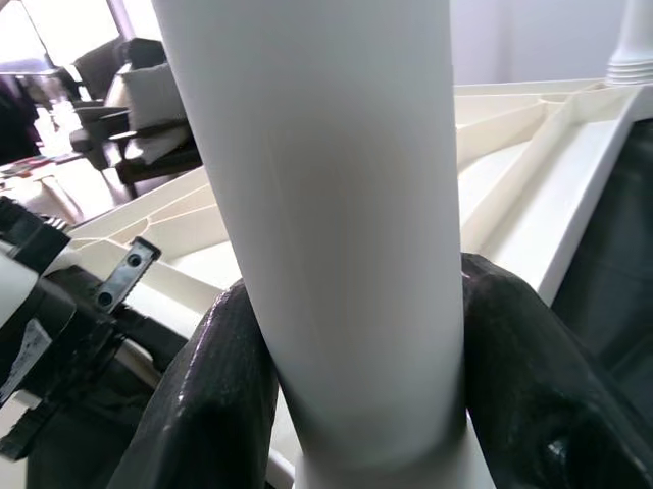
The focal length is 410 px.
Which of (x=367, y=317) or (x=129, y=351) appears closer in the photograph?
(x=367, y=317)

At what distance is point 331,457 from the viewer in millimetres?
69

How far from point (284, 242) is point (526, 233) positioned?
0.231m

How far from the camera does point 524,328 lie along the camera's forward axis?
0.061 m

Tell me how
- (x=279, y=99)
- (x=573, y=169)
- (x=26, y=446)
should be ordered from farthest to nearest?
(x=573, y=169), (x=26, y=446), (x=279, y=99)

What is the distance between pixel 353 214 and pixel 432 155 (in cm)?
1.3

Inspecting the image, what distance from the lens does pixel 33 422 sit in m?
0.178

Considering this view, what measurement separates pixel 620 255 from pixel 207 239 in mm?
277

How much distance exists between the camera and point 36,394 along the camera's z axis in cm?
15.9

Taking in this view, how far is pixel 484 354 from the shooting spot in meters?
0.064

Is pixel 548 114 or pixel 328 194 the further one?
pixel 548 114

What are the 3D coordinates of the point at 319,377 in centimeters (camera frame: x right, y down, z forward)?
(-0.2, 2.1, 6.2)

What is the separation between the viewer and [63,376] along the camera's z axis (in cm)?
16.3

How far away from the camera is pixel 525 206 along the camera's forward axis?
269 mm

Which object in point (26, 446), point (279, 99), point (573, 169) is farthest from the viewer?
point (573, 169)

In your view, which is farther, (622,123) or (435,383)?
(622,123)

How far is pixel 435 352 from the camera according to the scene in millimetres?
61

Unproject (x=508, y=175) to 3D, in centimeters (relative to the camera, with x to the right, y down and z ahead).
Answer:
(11.7, -4.1, 27.2)

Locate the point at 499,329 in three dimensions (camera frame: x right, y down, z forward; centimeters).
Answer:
(2.6, 1.4, 6.3)

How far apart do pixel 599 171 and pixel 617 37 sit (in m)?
0.341

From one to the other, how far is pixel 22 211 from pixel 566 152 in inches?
14.08

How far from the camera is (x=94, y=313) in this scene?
6.69 inches

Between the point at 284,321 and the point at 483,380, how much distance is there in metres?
0.033
